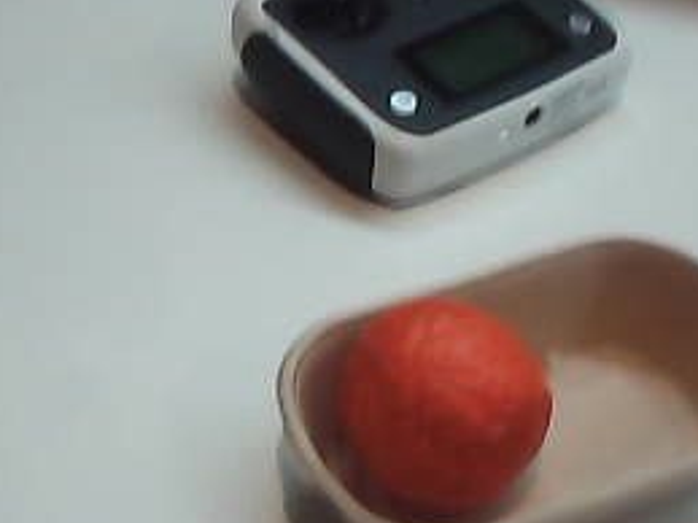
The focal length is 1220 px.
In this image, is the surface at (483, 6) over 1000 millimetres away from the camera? no
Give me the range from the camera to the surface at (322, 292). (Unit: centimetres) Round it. about 54 centimetres
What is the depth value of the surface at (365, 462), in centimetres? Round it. about 42 centimetres
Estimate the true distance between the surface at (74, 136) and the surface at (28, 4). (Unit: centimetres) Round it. about 13 centimetres
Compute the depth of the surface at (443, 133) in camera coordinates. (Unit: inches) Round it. about 22 inches
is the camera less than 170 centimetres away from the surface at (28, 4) yes
